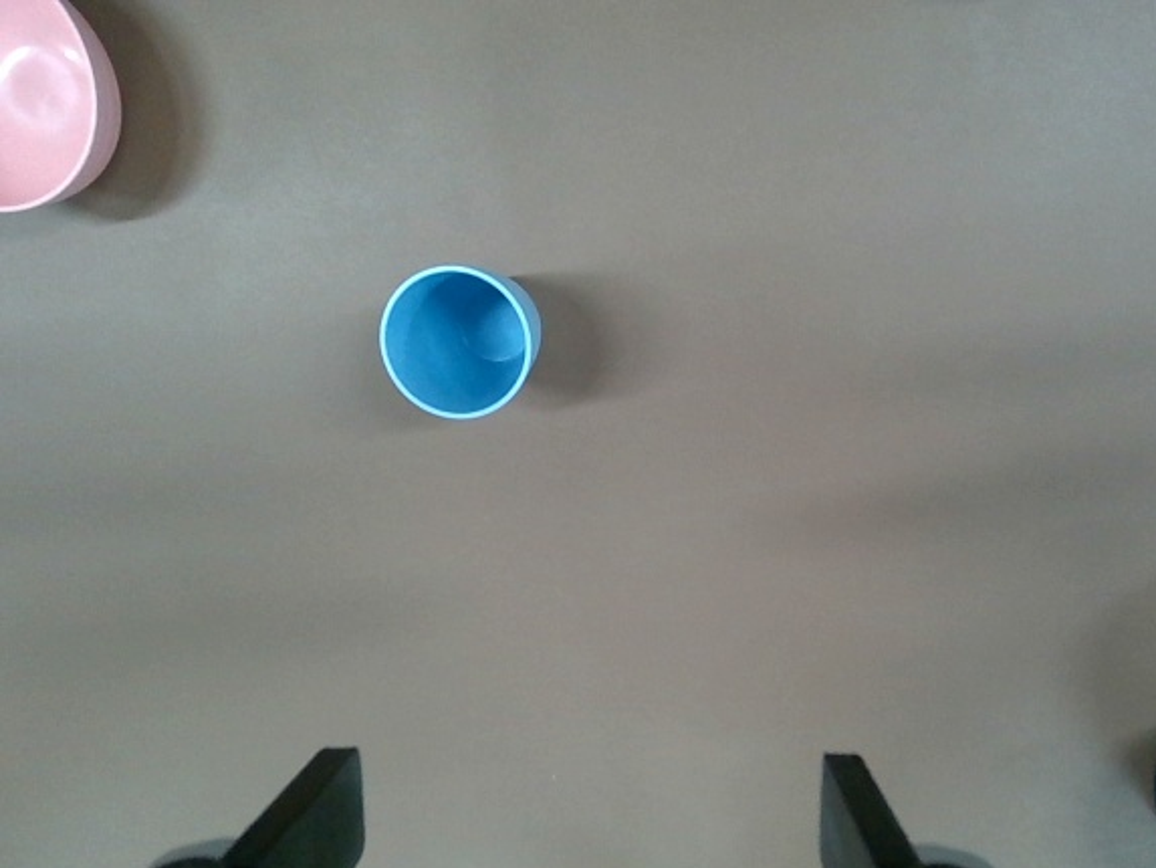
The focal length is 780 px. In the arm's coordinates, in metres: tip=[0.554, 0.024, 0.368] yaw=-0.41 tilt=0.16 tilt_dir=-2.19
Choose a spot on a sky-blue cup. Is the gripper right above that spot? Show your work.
Sky-blue cup: pixel (458, 323)
Spot straight below the gripper: (647, 427)
Error right in the picture ≈ -0.118 m
Error up in the picture ≈ 0.070 m
Picture right, in the arm's axes = (cos(yaw), sin(yaw)) = (cos(-0.41), sin(-0.41)) = (0.917, -0.399)
Picture up, in the arm's axes = (-sin(yaw), cos(yaw)) = (0.399, 0.917)
Move = error right * picture right + error up * picture up = -0.118 * (0.917, -0.399) + 0.070 * (0.399, 0.917) = (-0.080, 0.111) m
New position = tip + move = (0.554, 0.024) + (-0.080, 0.111) = (0.474, 0.135) m
Length of the move = sqrt((-0.080)^2 + 0.111^2) = 0.137 m
Lined up (within 0.02 m)? 0.137 >= 0.02, so no
